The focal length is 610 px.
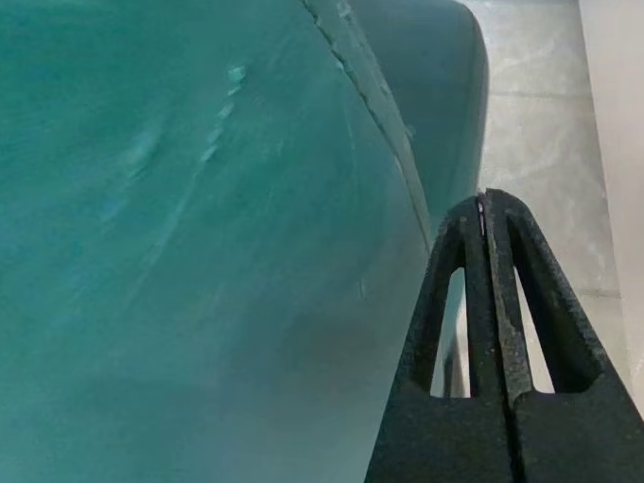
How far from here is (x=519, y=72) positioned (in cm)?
146.4

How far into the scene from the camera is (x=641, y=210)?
731 millimetres

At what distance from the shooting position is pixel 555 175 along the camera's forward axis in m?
1.202

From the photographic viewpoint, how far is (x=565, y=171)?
1201 mm

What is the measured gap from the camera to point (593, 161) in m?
1.189
